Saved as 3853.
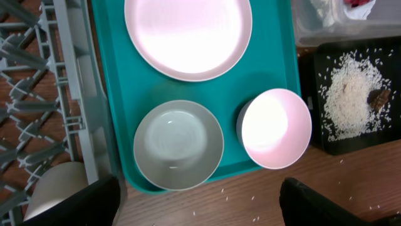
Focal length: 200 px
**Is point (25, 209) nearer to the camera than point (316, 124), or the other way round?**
Point (25, 209) sits closer.

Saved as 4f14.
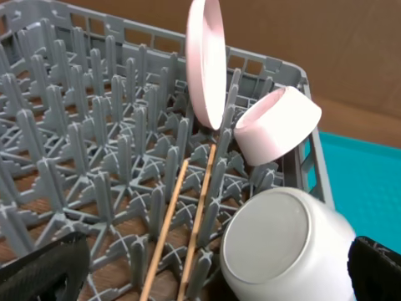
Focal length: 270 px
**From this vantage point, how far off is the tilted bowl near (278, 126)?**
Roughly 305 mm from the viewpoint.

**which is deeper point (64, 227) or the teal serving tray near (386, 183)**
The teal serving tray near (386, 183), I'd say.

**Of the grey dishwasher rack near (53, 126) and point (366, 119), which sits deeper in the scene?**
Point (366, 119), by depth.

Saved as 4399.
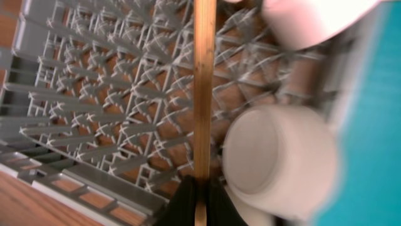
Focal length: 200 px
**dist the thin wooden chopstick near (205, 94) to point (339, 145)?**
Close to 156 mm.

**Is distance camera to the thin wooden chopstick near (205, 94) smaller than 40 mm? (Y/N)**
N

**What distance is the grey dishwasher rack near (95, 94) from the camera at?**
Somewhere near 343 mm.

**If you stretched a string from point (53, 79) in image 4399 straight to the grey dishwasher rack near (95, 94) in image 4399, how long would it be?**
Around 90 mm.

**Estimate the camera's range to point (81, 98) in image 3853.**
Around 190 mm.

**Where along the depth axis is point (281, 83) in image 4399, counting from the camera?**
Looks like 276 mm.

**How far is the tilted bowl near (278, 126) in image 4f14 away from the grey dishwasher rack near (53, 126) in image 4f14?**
It's about 299 mm.

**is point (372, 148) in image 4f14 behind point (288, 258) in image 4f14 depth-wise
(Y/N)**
Y

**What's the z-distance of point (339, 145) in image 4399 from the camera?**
I'd estimate 174 mm.

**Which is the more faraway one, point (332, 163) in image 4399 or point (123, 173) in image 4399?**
My answer is point (123, 173) in image 4399.

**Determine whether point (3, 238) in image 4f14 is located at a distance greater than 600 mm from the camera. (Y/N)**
N

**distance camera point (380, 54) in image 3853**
Looks like 398 mm.

